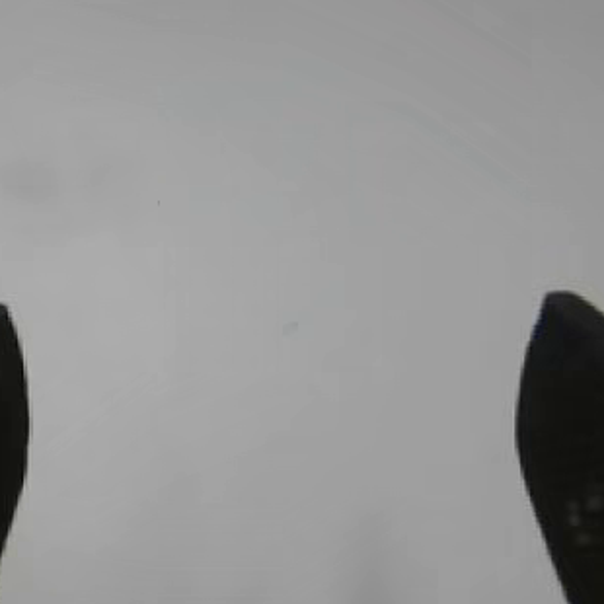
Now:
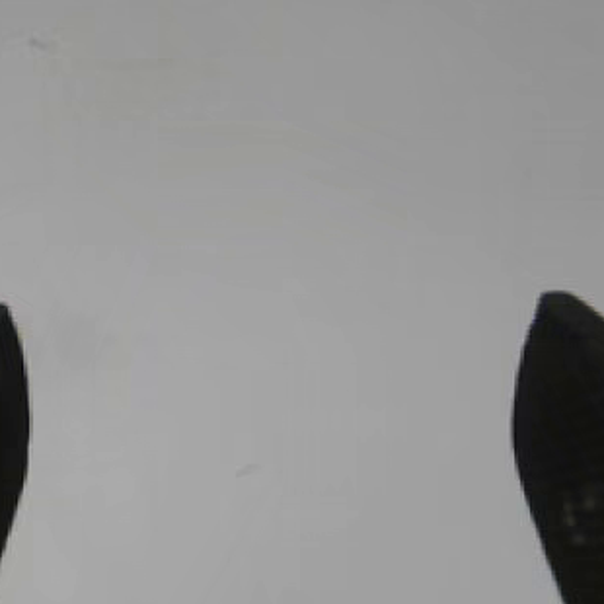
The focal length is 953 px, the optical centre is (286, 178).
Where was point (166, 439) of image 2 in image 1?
[198, 286]
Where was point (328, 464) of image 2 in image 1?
[369, 321]
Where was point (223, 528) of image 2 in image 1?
[255, 383]
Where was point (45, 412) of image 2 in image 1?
[70, 250]
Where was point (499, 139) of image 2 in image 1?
out of view
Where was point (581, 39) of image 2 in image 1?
out of view
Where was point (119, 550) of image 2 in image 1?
[147, 398]
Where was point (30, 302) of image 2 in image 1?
[52, 129]
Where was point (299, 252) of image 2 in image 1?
[348, 85]
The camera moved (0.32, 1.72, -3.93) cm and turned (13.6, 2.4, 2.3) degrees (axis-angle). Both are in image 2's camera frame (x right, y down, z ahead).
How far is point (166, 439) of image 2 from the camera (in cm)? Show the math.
In image 1: (198, 286)
Lens distortion: small
With the camera's turn undone = (198, 286) rotated by (-13.6, -2.4, -2.3) degrees = (160, 532)
Parallax in y = 532 - 439 = 93 px
Pixels from centre = 532 - 178 = 354 px
Depth = (focal length × move down - pixels from centre × move ahead) / parallax = (953 × 1.72 - 354 × (-3.93)) / 93 = (1639.16 - (-1391.22)) / 93 = 3030.38 / 93 = 32.6 cm
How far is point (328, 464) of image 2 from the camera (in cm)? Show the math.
In image 1: (369, 321)
Lens distortion: small
With the camera's turn undone = (369, 321) rotated by (-13.6, -2.4, -2.3) degrees = (344, 562)
Parallax in y = 562 - 464 = 98 px
Pixels from centre = 562 - 178 = 384 px
Depth = (focal length × move down - pixels from centre × move ahead) / parallax = (953 × 1.72 - 384 × (-3.93)) / 98 = (1639.16 - (-1509.12)) / 98 = 3148.28 / 98 = 32.1 cm
